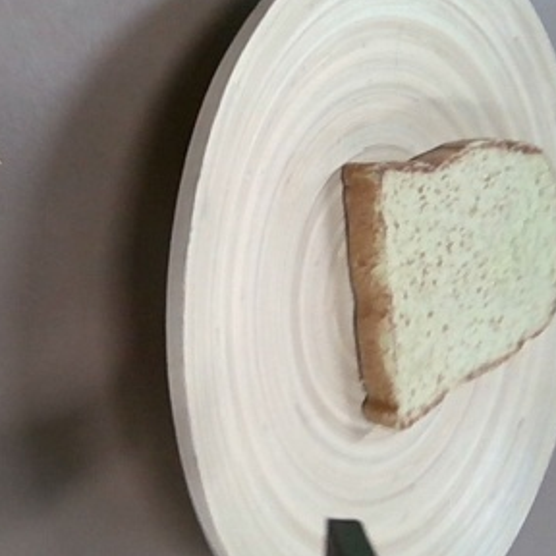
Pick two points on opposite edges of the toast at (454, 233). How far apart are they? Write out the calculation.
Physical span ~ 11.2 cm
Edges: (446, 144), (469, 378)
Span in the image = sqrt((469 - 446)**2 + (378 - 144)**2) = 235 px
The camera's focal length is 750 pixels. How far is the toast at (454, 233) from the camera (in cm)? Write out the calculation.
Depth = focal length * physical span / span in the image = 750 * 11.2 / 235 = 35.7 cm
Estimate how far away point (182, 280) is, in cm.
22.4
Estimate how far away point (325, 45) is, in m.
0.280
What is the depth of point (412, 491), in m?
0.358
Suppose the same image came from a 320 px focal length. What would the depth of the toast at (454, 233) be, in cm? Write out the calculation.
Depth = focal length * physical span / span in the image = 320 * 11.2 / 235 = 15.3 cm
